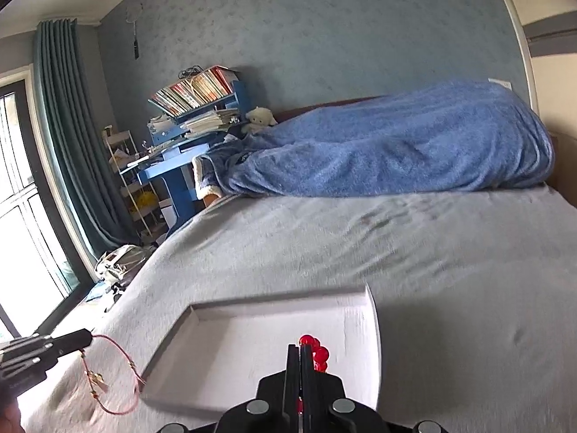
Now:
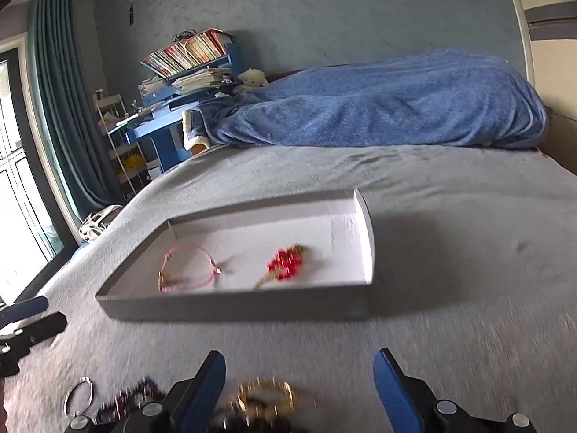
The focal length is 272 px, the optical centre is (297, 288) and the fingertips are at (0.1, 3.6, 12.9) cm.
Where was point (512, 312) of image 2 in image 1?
[496, 413]
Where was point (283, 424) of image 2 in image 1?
out of view
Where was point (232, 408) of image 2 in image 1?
out of view
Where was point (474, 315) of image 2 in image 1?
[461, 420]
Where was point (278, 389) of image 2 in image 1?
out of view
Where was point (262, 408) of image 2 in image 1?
out of view
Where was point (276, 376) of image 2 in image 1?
out of view
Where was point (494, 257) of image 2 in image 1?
[492, 349]
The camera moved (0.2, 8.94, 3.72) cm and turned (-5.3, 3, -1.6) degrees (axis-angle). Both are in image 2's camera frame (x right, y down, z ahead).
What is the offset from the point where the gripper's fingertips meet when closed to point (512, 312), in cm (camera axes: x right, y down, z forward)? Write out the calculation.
In image 1: (496, 413)
Lens distortion: too large to triangulate
Depth ≈ 17.6 cm
Right of the camera ≈ 18.3 cm
Down from the camera ≈ 2.0 cm
Offset = (right, down, depth) - fingertips = (18.3, 2.0, 17.6) - (0.1, 3.6, 12.9) = (18.2, -1.6, 4.7) cm
Between the fingers? no
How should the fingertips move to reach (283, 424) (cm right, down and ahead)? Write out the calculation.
In image 1: out of view, so can't triangulate
Depth ≈ 14.4 cm
Right of the camera ≈ -0.8 cm
Down from the camera ≈ 7.9 cm
Offset = (right, down, depth) - fingertips = (-0.8, 7.9, 14.4) - (0.1, 3.6, 12.9) = (-0.9, 4.3, 1.5) cm
Between the fingers? no
